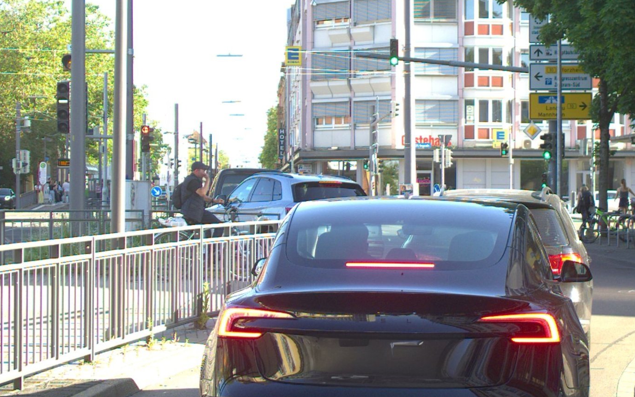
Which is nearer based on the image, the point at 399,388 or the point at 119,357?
the point at 399,388

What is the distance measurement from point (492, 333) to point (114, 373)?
5.20 metres

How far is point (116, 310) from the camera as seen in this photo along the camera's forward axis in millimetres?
12166

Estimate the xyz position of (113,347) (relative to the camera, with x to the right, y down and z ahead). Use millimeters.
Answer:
(-1521, 1107, 11853)

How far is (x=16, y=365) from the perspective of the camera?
11749mm

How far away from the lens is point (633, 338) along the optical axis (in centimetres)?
1540

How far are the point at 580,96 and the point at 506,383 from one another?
4289 centimetres

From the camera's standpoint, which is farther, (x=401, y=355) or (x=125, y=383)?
(x=125, y=383)

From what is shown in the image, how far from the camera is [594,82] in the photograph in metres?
48.8

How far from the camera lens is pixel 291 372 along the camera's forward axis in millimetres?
6869

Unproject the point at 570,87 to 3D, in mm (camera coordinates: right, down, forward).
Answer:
(7842, -3411, 48892)

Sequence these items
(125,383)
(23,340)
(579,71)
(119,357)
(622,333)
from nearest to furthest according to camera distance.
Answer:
(23,340)
(125,383)
(119,357)
(622,333)
(579,71)

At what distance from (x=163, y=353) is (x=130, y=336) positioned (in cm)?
54

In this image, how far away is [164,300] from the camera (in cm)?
1317

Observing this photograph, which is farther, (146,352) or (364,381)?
(146,352)

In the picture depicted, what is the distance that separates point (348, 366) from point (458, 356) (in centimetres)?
48

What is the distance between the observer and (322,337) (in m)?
6.98

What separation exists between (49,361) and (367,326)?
435cm

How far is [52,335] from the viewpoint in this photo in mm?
10751

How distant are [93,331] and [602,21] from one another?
20214mm

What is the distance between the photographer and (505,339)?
6863 mm

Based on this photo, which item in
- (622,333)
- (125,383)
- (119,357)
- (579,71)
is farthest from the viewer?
(579,71)

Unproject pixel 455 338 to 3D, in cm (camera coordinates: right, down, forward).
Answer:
(60, 60, 682)
